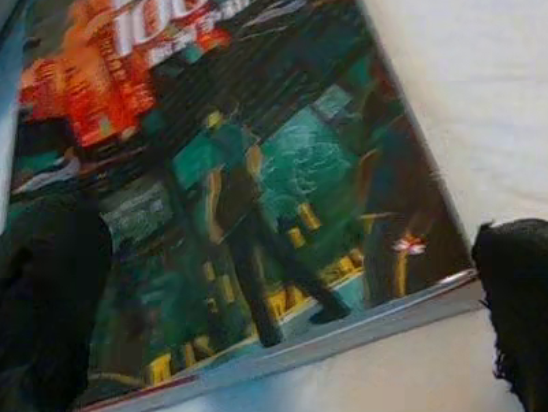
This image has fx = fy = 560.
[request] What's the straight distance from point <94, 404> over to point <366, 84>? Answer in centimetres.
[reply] 11.4 cm
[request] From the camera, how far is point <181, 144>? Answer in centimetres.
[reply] 17.7 cm
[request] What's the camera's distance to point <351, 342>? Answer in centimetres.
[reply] 13.5 cm
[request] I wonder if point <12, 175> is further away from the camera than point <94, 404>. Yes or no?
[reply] yes
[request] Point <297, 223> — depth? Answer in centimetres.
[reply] 14.3 cm
